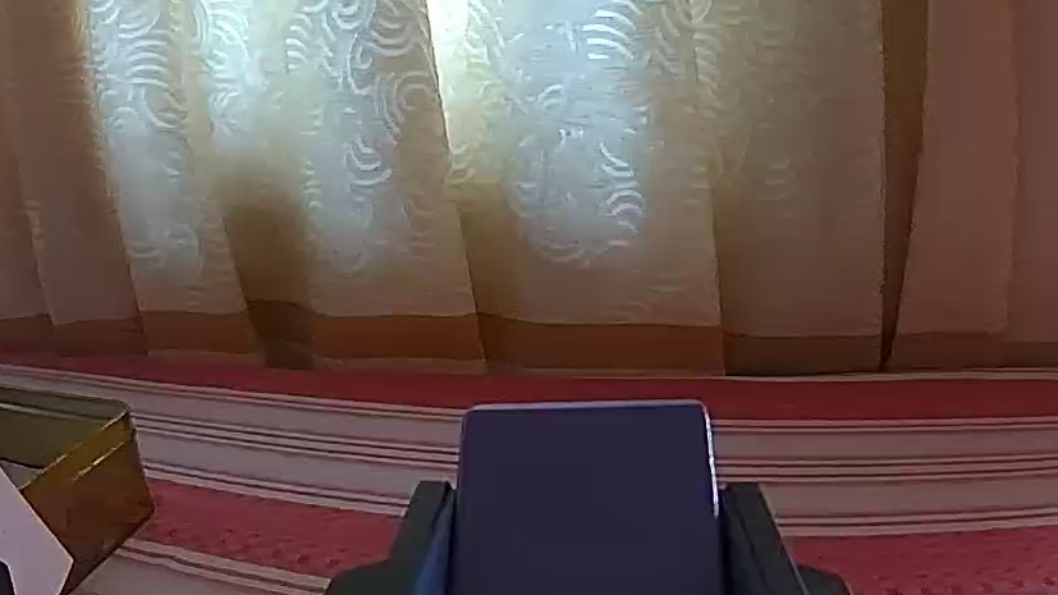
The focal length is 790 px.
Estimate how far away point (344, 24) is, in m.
0.42
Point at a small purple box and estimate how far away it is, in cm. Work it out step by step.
Position in the image: (584, 530)
Opposite edges: (454, 532), (718, 532)
Span in pixels = 718 - 454 = 264 px
True span: about 3.8 cm
Distance from the camera = focal length * true span / span in pixels = 790 * 3.8 / 264 = 11.4 cm
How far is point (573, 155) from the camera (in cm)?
45.6
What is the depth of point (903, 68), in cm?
42.2
